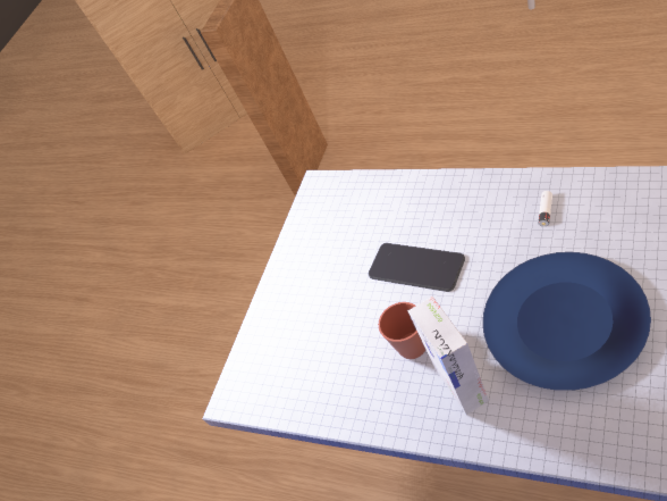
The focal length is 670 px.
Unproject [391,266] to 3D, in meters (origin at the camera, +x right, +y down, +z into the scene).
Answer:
(0.102, 0.028, 1.161)

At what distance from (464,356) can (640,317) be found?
0.292 metres

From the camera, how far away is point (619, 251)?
1.032 m

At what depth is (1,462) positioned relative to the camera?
85.95 inches

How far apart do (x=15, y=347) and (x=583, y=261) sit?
2.169 meters

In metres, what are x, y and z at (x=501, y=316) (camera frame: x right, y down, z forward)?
(0.262, 0.102, 1.022)

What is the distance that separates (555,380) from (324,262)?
477 millimetres

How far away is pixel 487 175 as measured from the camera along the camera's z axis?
1226mm

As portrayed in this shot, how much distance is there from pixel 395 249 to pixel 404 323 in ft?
0.571

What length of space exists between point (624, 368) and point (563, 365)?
0.083 metres

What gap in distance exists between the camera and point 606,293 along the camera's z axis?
3.245 ft

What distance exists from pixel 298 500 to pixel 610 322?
3.566 feet

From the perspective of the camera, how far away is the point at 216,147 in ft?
9.297

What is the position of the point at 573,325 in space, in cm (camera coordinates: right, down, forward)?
(35.9, 11.2, 97.9)

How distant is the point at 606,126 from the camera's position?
2172mm

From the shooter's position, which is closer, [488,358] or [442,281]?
[488,358]

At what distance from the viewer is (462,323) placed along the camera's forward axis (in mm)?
1052

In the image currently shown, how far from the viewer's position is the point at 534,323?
1.003 meters

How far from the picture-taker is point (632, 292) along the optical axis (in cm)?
96.8
